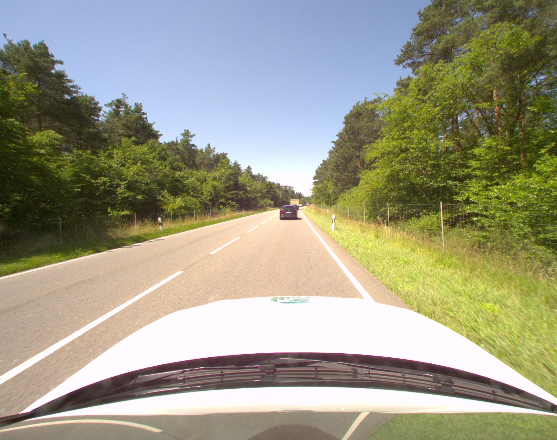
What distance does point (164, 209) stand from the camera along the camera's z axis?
30.8 meters

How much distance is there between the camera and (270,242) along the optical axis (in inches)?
393

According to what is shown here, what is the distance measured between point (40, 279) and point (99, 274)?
3.57 feet

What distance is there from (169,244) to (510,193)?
12791 mm

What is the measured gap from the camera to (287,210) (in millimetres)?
23539

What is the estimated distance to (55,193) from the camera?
48.2ft

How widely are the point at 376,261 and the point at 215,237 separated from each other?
8.18m

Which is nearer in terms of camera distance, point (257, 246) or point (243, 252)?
point (243, 252)

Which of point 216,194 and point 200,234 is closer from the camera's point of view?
point 200,234

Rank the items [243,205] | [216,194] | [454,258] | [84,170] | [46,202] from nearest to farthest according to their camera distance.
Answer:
1. [454,258]
2. [46,202]
3. [84,170]
4. [216,194]
5. [243,205]

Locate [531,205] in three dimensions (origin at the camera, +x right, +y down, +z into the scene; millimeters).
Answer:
(8595, -487, 7981)

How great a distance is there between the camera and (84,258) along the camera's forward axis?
7.78 meters

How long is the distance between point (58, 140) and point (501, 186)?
22.0 metres

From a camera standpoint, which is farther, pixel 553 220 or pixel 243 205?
pixel 243 205

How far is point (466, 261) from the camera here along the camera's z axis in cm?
518

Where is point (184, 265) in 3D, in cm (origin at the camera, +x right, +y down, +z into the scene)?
(-239, 113, 641)

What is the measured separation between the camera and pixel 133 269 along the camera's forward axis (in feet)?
20.1

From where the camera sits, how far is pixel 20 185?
1284cm

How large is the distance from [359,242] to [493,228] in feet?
15.0

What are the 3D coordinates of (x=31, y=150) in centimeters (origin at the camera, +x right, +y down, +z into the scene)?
(-1301, -365, 1320)

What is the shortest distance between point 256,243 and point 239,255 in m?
2.40

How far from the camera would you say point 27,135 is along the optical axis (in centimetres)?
1194

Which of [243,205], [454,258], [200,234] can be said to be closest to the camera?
[454,258]
